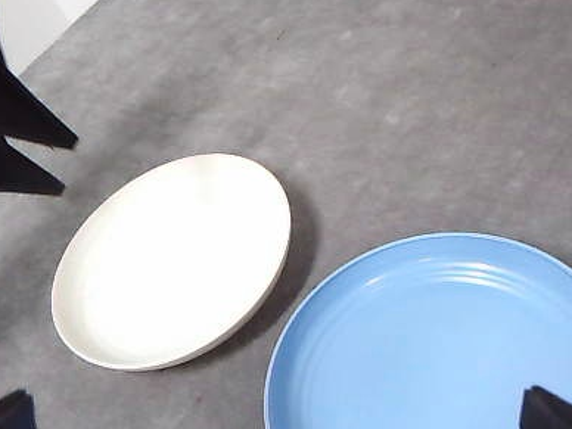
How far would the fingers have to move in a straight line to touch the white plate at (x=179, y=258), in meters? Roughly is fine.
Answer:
0.41 m
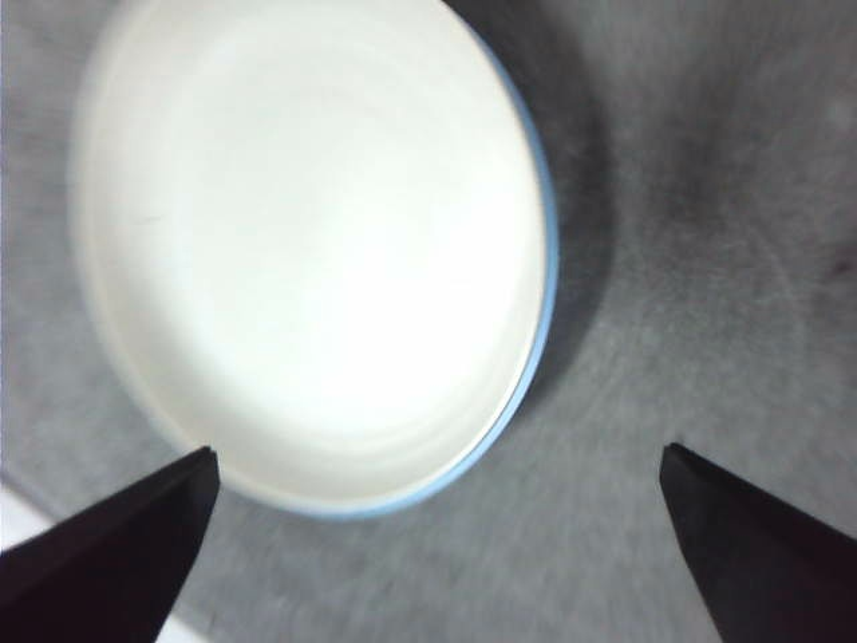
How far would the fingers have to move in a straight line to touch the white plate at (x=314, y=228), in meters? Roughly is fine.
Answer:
0.14 m
